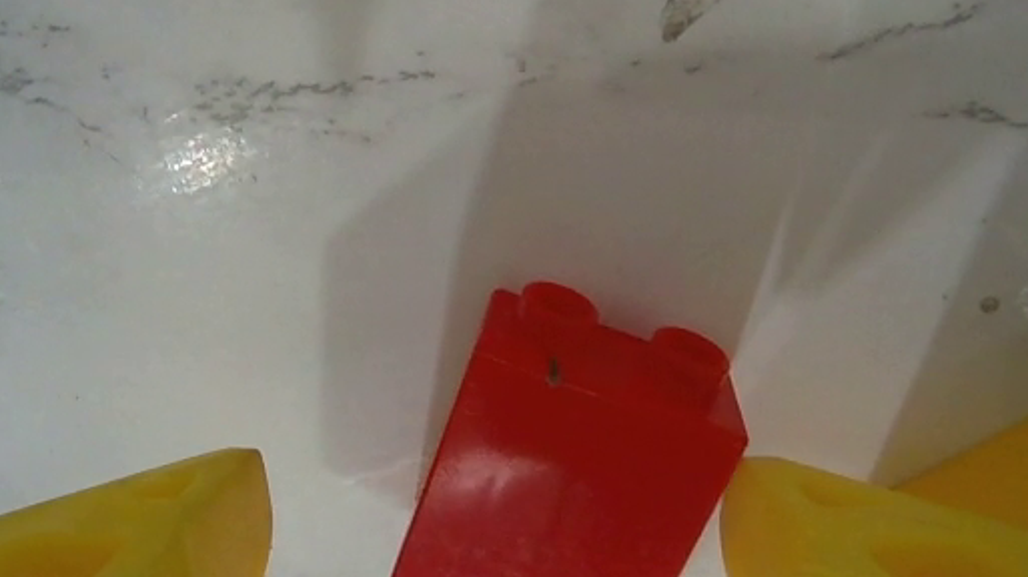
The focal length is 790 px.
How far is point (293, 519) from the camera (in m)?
0.115
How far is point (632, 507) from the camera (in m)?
0.089
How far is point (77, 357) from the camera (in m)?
0.112
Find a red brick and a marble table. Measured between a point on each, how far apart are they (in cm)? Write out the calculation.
Red brick: pixel (574, 485), depth: about 8.9 cm
Marble table: pixel (253, 5), depth: about 9.4 cm
Difference across the image: about 6.7 cm
Depth difference = 9.4 - 8.9 = 0.5 cm
Total distance = sqrt(difference across the image^2 + depth difference^2) = sqrt(6.7^2 + 0.5^2) = 6.7 cm
